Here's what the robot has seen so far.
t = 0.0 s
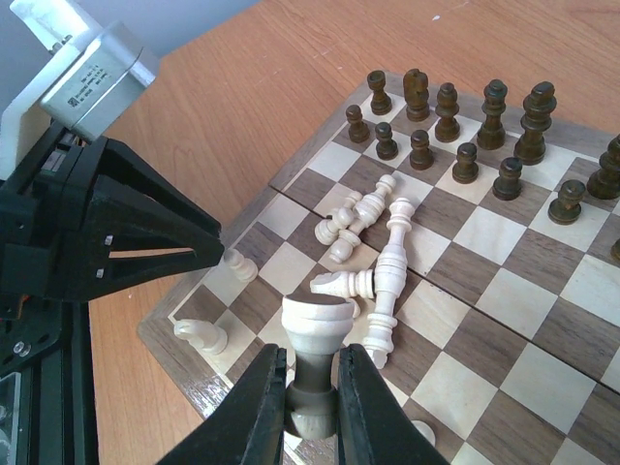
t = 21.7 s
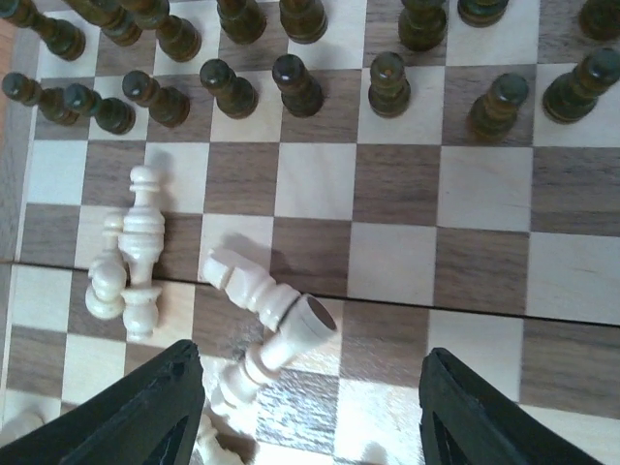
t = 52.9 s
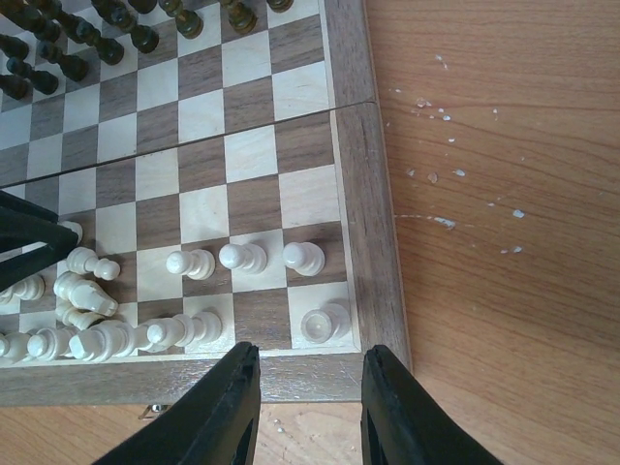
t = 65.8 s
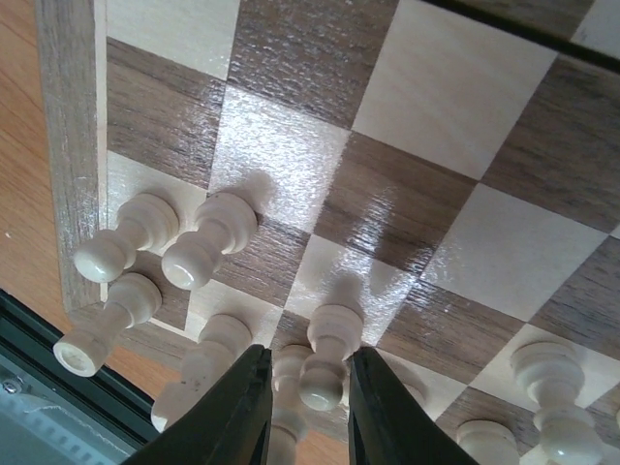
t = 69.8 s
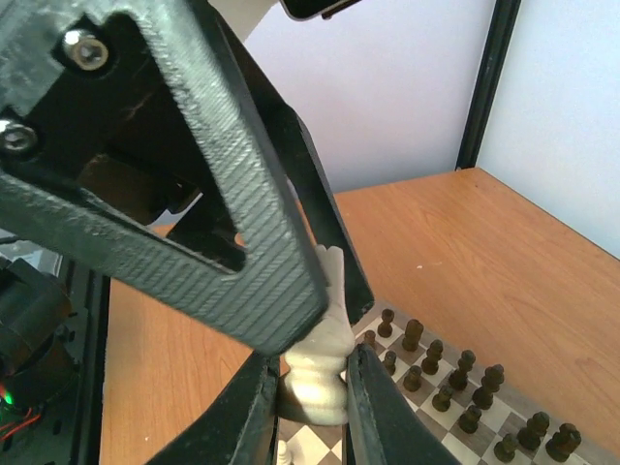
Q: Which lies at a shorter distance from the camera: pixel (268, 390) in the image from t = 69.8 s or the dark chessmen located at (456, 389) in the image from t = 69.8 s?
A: pixel (268, 390) in the image from t = 69.8 s
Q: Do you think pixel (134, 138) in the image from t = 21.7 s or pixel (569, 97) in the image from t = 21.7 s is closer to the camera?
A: pixel (569, 97) in the image from t = 21.7 s
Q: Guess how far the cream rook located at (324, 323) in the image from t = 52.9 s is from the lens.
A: 15.1 cm
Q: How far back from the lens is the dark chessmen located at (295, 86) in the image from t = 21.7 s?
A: 12.8 cm
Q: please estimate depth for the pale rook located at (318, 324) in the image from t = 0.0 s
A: 8.3 cm
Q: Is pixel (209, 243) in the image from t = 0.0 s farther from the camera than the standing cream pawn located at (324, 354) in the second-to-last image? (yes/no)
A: yes
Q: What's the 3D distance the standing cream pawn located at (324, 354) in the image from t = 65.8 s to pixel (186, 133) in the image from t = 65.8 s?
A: 6.8 cm
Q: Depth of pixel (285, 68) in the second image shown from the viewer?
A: 12.4 cm
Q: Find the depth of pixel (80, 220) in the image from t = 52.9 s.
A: 23.7 cm
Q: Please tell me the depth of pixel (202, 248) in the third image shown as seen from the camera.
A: 20.8 cm
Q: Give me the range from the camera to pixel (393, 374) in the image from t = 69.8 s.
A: 37.8 cm
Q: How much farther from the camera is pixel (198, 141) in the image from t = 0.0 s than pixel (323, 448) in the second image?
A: 25.4 cm
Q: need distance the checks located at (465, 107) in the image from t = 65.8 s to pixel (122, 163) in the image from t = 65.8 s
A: 8.9 cm
